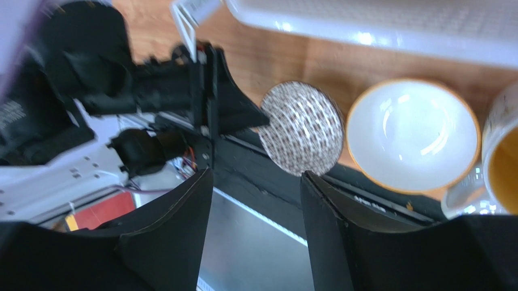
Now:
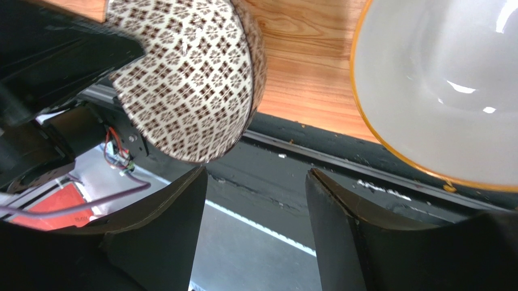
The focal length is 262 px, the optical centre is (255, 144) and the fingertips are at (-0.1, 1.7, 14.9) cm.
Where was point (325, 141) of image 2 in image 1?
[338, 172]
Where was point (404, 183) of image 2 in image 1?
[383, 201]
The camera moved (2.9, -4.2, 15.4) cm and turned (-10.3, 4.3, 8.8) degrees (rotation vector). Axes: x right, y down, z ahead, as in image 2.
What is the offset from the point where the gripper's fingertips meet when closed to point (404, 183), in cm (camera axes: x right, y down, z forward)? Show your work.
In image 1: (383, 201)
Lens distortion: small
With the camera's turn undone = (383, 201) rotated by (10.3, -4.3, -8.8) degrees = (361, 134)
Parallax in y = 134 − 183 = -49 px
Pixels from centre = 134 − 144 = -10 px
Depth = (focal length × move down − pixels from centre × move ahead) / parallax = (262 × (-4.2) − (-10) × 15.4) / (-49) = (-1100.4 − (-154)) / (-49) = -946.4 / (-49) = 19.3 cm
Right of the camera = (x − centre x) × depth / focal length = (404 − 255) × 19.3 / 262 = 11.0 cm
Down from the camera = (y − centre y) × depth / focal length = (183 − 144) × 19.3 / 262 = 2.9 cm
Offset = (right, down, depth) − fingertips = (11.0, 2.9, 19.3) − (-0.1, 1.7, 14.9) = (11.1, 1.2, 4.4) cm
Is that point where the fingertips would close? no
